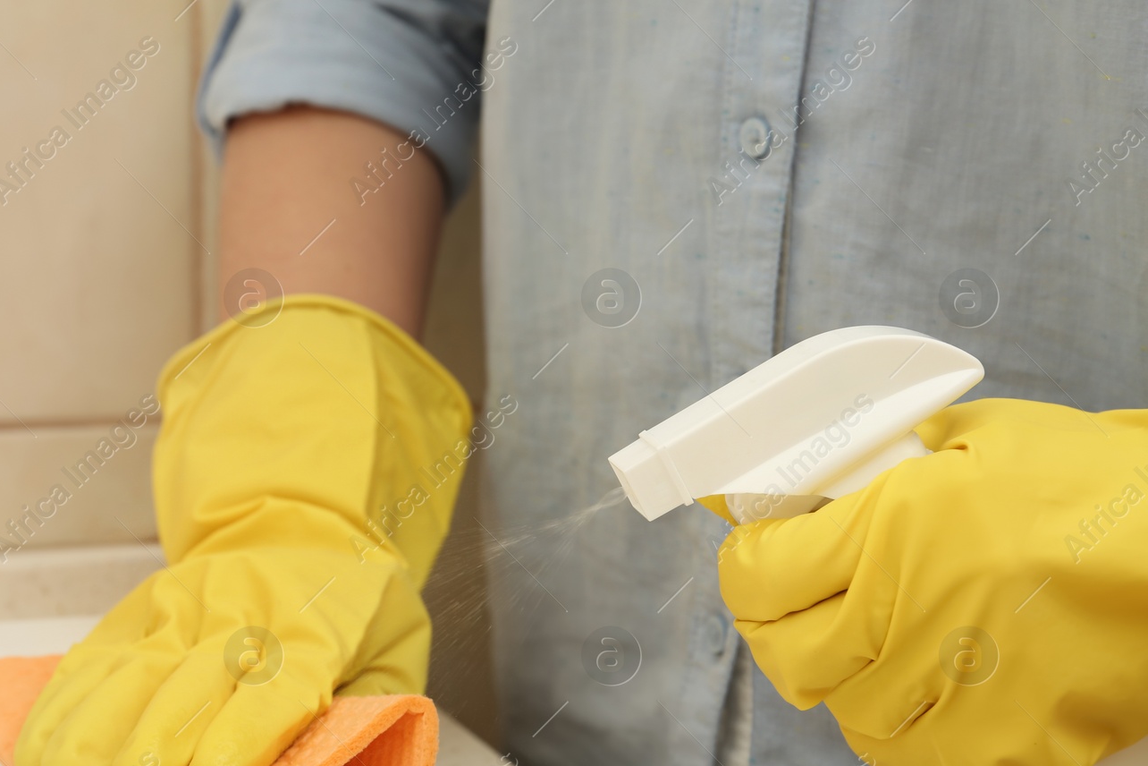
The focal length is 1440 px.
The distance from the camera to the spray bottle nozzle at pixel column 797, row 425 is 436 mm.
Of the orange cleaning rag at pixel column 320, row 754 and the yellow rubber glove at pixel column 265, row 553, the one in front from the camera's view is the orange cleaning rag.
The actual distance between the yellow rubber glove at pixel column 265, row 553 and the spray bottle nozzle at pixel column 797, row 425 is close to 250 mm.
